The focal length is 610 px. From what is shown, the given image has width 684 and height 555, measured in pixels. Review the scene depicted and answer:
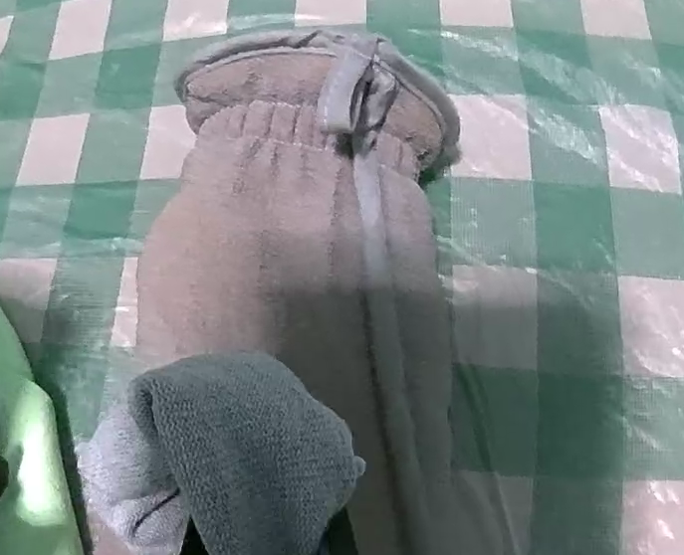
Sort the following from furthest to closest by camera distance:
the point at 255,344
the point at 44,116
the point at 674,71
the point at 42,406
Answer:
the point at 44,116 → the point at 674,71 → the point at 42,406 → the point at 255,344

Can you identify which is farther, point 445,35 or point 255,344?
point 445,35

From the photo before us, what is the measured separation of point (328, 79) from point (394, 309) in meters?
0.065

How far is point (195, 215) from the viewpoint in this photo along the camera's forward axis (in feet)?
0.564

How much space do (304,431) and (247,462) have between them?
0.012 metres

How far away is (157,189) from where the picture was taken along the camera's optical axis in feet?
0.762

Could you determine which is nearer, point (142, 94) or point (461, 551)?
point (461, 551)

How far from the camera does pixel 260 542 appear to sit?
96 mm

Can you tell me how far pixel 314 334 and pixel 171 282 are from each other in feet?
0.139

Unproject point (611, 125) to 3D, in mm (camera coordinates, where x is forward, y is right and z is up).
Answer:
(218, 105, 61)

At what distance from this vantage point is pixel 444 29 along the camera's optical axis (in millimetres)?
237

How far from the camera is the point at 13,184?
23.9 cm

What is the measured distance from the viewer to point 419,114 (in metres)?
0.183

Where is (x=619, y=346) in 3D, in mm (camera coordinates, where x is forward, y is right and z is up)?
(192, 94, -20)

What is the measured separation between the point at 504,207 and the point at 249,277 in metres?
0.099

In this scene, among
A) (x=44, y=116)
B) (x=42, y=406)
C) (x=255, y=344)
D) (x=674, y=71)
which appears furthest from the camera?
(x=44, y=116)

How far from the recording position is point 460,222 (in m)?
0.215

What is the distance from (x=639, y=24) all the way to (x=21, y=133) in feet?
0.899

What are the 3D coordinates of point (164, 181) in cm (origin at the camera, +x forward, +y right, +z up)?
(23.3, -6.8, 3.9)

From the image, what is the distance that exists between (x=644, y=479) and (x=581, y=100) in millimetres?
140

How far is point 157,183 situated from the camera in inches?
9.18

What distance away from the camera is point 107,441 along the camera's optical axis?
0.111 m

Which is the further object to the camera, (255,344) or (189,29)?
(189,29)
